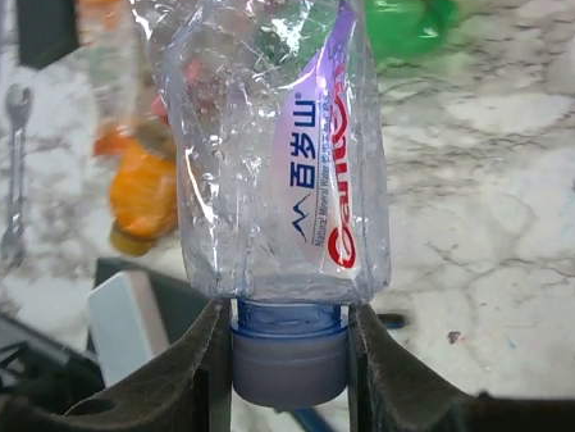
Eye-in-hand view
Between the point at x=292, y=3 and the point at x=87, y=326, the one lying at greater depth is the point at x=87, y=326.
Measured from the camera, the point at x=161, y=363 is 10 centimeters away.
When the point at x=311, y=414 and the point at x=51, y=368 are compared by camera distance, the farther is the point at x=51, y=368.
The estimated depth of the point at x=456, y=48 from the camera is 33 centimeters.
The distance separating the point at x=292, y=3 and the point at x=161, y=363 is roughly 8 centimeters.
distance from the point at x=51, y=368 to the point at x=552, y=127 is roughly 58 centimeters
The estimated distance from the point at x=311, y=414 to the point at x=456, y=48 is 28 centimeters.
